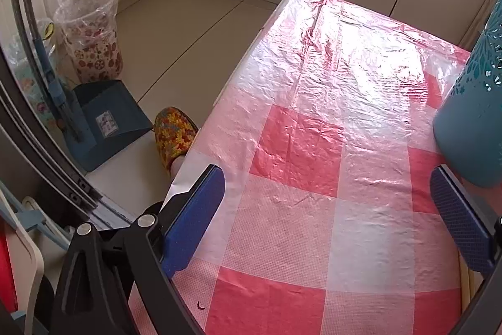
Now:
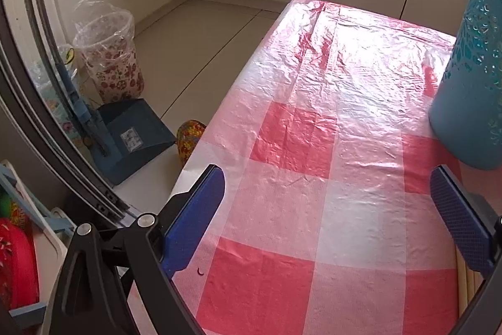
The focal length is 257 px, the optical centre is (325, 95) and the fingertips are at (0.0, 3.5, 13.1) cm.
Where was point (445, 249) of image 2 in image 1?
[450, 269]
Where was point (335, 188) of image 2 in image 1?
[343, 208]
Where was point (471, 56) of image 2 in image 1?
[490, 76]
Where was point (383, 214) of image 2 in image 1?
[391, 235]
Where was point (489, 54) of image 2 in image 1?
out of view
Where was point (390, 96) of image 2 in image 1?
[396, 105]
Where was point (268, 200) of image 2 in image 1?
[272, 223]
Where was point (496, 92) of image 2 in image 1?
out of view
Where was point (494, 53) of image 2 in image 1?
out of view
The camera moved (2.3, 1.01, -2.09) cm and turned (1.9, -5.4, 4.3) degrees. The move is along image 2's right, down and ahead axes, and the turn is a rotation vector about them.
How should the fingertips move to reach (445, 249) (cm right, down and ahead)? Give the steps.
In image 1: (450, 269)
Lens distortion: too large to triangulate
Estimated depth ≈ 13.3 cm
Right of the camera ≈ 7.9 cm
Down from the camera ≈ 10.2 cm
Offset = (right, down, depth) - fingertips = (7.9, 10.2, 13.3) - (0.0, 3.5, 13.1) = (7.9, 6.7, 0.2) cm
Would the fingertips close on that exact spot? no
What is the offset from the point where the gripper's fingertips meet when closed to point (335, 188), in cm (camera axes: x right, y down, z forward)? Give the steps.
In image 1: (343, 208)
Lens distortion: small
Corrected for the turn = (343, 208) rotated by (-1.9, 5.4, -4.3) degrees = (377, 217)
Parallax in x = 377 - 335 = 42 px
Pixels from centre = 377 - 325 = 52 px
Depth = (focal length × move right - pixels from centre × move ahead) / parallax = (257 × 2.3 - 52 × (-2.09)) / 42 = (591.1 - (-108.68)) / 42 = 699.78 / 42 = 16.7 cm
Right of the camera ≈ 0.6 cm
Down from the camera ≈ 6.4 cm
Offset = (right, down, depth) - fingertips = (0.6, 6.4, 16.7) - (0.0, 3.5, 13.1) = (0.6, 2.9, 3.6) cm
Would the fingertips close on that exact spot? no
